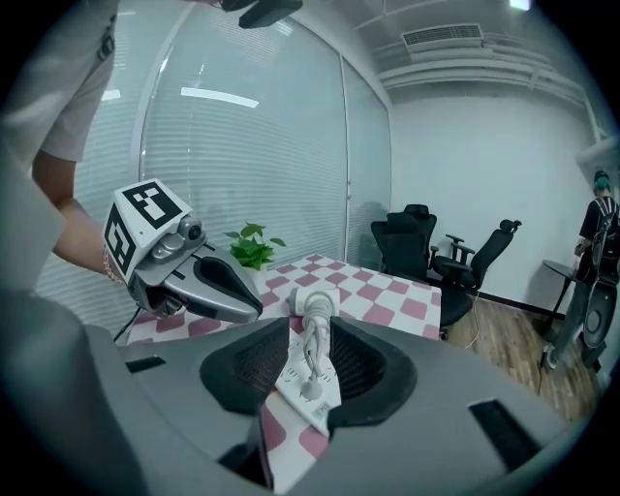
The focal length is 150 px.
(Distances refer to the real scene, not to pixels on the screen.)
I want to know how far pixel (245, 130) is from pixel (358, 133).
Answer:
Approximately 99.5 cm
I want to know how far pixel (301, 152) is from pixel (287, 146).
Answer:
Approximately 9.4 cm
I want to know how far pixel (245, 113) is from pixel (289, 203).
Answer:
Approximately 45.0 cm
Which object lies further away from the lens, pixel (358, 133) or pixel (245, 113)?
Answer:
Pixel (358, 133)
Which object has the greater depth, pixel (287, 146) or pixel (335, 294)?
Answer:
Pixel (287, 146)
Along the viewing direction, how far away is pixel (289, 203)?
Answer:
Approximately 70.3 cm
